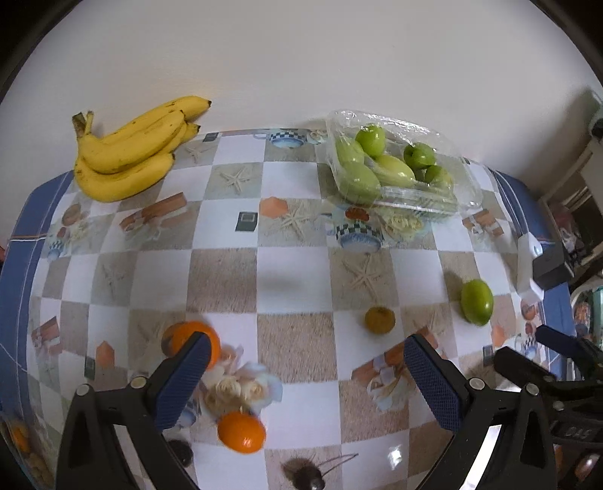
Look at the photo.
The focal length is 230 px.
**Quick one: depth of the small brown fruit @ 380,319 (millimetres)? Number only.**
182

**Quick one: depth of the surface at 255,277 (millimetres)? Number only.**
207

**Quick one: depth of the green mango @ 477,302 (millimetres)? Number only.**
188

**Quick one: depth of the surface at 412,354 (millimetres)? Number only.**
96

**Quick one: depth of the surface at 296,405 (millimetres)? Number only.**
169

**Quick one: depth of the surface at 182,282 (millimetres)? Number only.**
198

